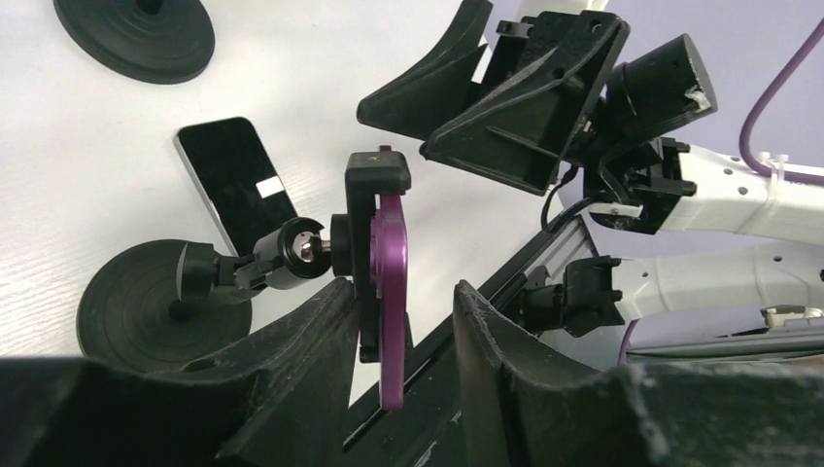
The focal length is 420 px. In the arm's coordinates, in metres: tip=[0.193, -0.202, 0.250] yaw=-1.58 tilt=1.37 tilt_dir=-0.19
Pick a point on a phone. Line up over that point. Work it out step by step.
Phone: pixel (232, 172)
Going straight down, the gripper lands at: (196, 354)
Error right in the image ≈ -0.005 m, ignoring height (the point only appears right of the landing spot because of the viewpoint)
Error up in the image ≈ 0.153 m
Image right, in the arm's axes = (cos(yaw), sin(yaw)) = (cos(-1.58), sin(-1.58)) = (-0.009, -1.000)
Image up, in the arm's axes = (-sin(yaw), cos(yaw)) = (1.000, -0.009)
Move = error right * image right + error up * image up = -0.005 * (-0.009, -1.000) + 0.153 * (1.000, -0.009) = (0.153, 0.004) m
Target = tip + move = (0.193, -0.202) + (0.153, 0.004) = (0.346, -0.198) m
Distance to move = sqrt(0.153^2 + 0.004^2) = 0.153 m
Lined up to begin with (within 0.02 m)? 0.153 >= 0.02, so no
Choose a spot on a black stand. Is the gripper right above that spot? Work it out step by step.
Black stand: pixel (147, 36)
Going straight down, the gripper lands at: (196, 354)
Error right in the image ≈ -0.094 m
Error up in the image ≈ 0.238 m
Image right, in the arm's axes = (cos(yaw), sin(yaw)) = (cos(-1.58), sin(-1.58)) = (-0.009, -1.000)
Image up, in the arm's axes = (-sin(yaw), cos(yaw)) = (1.000, -0.009)
Move = error right * image right + error up * image up = -0.094 * (-0.009, -1.000) + 0.238 * (1.000, -0.009) = (0.239, 0.092) m
Target = tip + move = (0.193, -0.202) + (0.239, 0.092) = (0.432, -0.110) m
Distance to move = sqrt(0.239^2 + 0.092^2) = 0.256 m
Lined up (within 0.02 m)? 0.256 >= 0.02, so no
